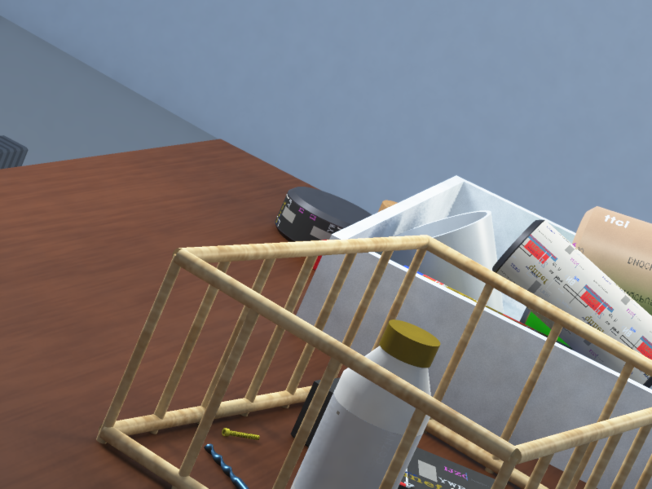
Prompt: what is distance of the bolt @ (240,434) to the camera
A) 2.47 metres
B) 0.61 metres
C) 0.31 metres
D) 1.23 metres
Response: D)

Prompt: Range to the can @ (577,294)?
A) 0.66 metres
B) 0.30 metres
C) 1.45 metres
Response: C)

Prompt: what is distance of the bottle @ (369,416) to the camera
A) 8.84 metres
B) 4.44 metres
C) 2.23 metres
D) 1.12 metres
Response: D)

